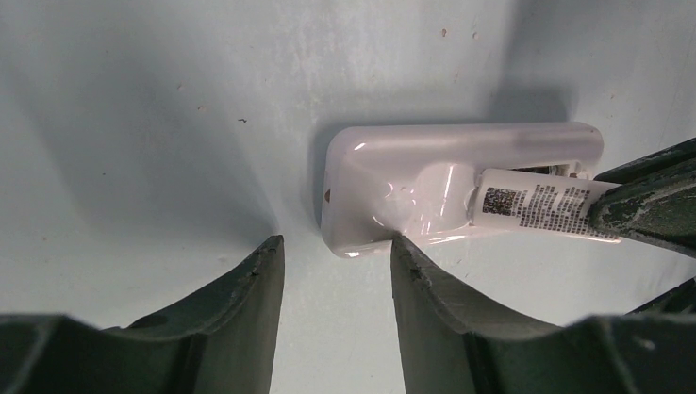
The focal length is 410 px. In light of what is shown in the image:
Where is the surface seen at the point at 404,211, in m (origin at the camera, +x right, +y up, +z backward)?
(0.020, -0.005, -0.145)

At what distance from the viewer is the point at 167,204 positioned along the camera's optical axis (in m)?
0.128

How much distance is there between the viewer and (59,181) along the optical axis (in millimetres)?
112

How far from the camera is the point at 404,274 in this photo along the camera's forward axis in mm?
118

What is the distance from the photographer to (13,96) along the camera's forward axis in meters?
0.100

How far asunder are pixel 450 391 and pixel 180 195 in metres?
0.098

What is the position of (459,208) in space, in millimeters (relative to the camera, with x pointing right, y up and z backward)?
(42, -4, -155)

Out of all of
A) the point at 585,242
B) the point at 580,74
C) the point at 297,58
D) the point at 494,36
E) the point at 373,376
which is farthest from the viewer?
the point at 585,242

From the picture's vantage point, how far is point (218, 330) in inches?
2.73

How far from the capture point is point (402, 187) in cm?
14.1

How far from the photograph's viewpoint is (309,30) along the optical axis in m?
0.125

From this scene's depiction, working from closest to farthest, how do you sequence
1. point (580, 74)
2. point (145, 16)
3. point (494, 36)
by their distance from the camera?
point (145, 16), point (494, 36), point (580, 74)

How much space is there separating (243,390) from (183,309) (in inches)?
0.89

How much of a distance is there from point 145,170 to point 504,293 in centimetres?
20.0

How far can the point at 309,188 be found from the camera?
0.489 feet

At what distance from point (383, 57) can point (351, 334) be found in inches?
4.96

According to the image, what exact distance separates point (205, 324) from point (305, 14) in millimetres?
94

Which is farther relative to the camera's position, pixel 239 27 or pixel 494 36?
pixel 494 36

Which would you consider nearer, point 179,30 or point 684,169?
point 179,30

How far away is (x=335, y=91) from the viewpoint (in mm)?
137

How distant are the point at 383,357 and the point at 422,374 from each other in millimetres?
125

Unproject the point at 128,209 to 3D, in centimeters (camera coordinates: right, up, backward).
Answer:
(-6.8, -0.4, -12.4)

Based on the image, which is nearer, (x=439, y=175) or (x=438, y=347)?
(x=438, y=347)
